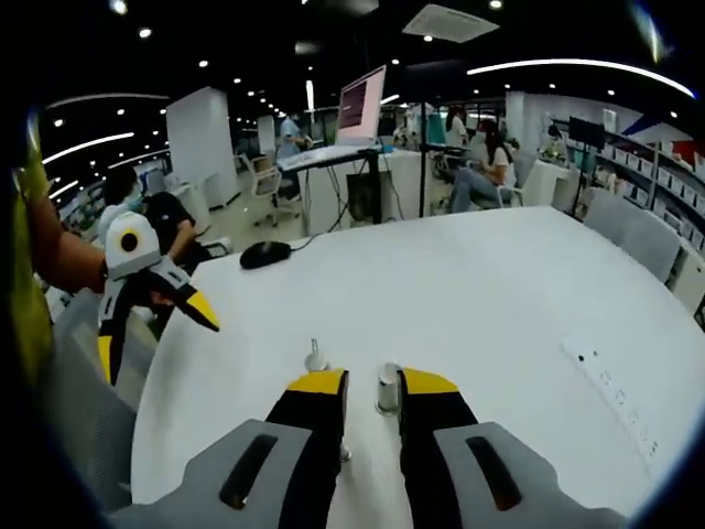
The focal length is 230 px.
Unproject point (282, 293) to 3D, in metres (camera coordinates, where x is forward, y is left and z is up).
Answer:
(0.359, 0.133, -0.042)

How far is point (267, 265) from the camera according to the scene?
0.44 metres

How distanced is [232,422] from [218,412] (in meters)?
0.02

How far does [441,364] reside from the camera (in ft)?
0.77

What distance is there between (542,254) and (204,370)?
0.65 metres

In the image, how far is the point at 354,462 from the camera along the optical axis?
148 mm

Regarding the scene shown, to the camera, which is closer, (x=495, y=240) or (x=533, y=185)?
(x=495, y=240)

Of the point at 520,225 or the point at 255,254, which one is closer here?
the point at 255,254

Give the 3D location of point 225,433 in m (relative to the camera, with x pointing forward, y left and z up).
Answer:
(0.160, 0.143, -0.170)

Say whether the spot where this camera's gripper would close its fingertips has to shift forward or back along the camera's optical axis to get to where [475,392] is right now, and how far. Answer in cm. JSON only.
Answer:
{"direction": "forward", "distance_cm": 7.0}

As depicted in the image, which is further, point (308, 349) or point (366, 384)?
point (308, 349)

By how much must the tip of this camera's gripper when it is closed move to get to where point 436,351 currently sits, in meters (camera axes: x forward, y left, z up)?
(0.123, -0.079, -0.035)

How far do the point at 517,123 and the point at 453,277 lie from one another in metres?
5.85

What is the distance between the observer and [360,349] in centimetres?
26.1

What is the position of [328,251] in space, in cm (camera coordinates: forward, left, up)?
(46.3, 7.2, 3.1)

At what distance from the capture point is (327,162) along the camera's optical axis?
541 millimetres

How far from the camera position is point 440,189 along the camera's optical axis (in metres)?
3.01

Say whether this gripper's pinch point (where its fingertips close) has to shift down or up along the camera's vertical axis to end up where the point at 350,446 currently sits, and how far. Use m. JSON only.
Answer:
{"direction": "down", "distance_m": 0.097}

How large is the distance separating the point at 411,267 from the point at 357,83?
632 mm

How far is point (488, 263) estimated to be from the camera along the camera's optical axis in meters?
0.39

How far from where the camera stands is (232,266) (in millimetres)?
445

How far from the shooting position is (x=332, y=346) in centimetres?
26.6

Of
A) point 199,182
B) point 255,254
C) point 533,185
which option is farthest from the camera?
point 199,182

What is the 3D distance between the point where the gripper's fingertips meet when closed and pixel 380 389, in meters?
0.06

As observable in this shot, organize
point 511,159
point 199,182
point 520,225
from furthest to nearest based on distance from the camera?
point 199,182 → point 511,159 → point 520,225

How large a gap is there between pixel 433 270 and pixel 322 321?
203mm

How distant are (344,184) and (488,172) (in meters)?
1.27
